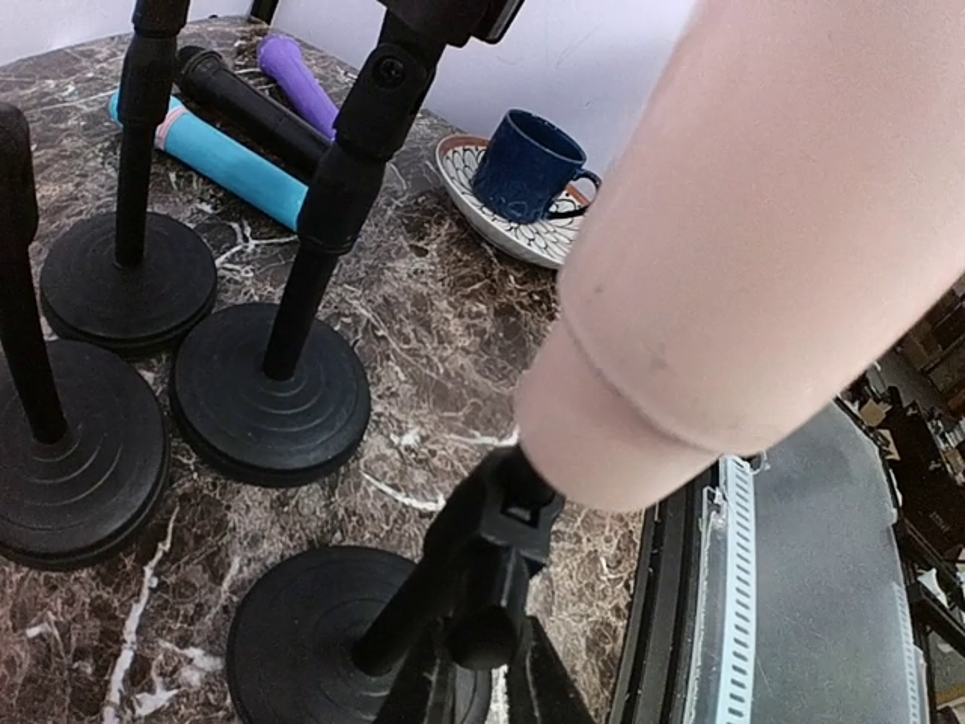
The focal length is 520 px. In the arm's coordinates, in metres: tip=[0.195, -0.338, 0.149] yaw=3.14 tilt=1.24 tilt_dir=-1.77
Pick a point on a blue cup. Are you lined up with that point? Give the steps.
Blue cup: pixel (531, 162)
Spot straight below the gripper: (332, 695)
Error right in the picture ≈ 0.087 m
Error up in the picture ≈ 0.408 m
Picture right, in the arm's axes = (cos(yaw), sin(yaw)) = (cos(3.14), sin(3.14)) = (-1.000, 0.002)
Picture up, in the arm's axes = (-sin(yaw), cos(yaw)) = (-0.002, -1.000)
Move = error right * picture right + error up * picture up = 0.087 * (-1.000, 0.002) + 0.408 * (-0.002, -1.000) = (-0.088, -0.408) m
Target = tip + move = (0.195, -0.338) + (-0.088, -0.408) = (0.107, -0.746) m
Length of the move = sqrt((-0.088)^2 + (-0.408)^2) = 0.417 m
Lined up (within 0.02 m)? 0.417 >= 0.02, so no
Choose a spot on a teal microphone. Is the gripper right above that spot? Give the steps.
Teal microphone: pixel (186, 136)
Spot straight below the gripper: (332, 695)
Error right in the picture ≈ -0.181 m
Error up in the picture ≈ 0.312 m
Picture right, in the arm's axes = (cos(yaw), sin(yaw)) = (cos(3.14), sin(3.14)) = (-1.000, 0.002)
Picture up, in the arm's axes = (-sin(yaw), cos(yaw)) = (-0.002, -1.000)
Move = error right * picture right + error up * picture up = -0.181 * (-1.000, 0.002) + 0.312 * (-0.002, -1.000) = (0.180, -0.312) m
Target = tip + move = (0.195, -0.338) + (0.180, -0.312) = (0.375, -0.650) m
Length of the move = sqrt(0.180^2 + (-0.312)^2) = 0.360 m
Lined up (within 0.02 m)? 0.360 >= 0.02, so no
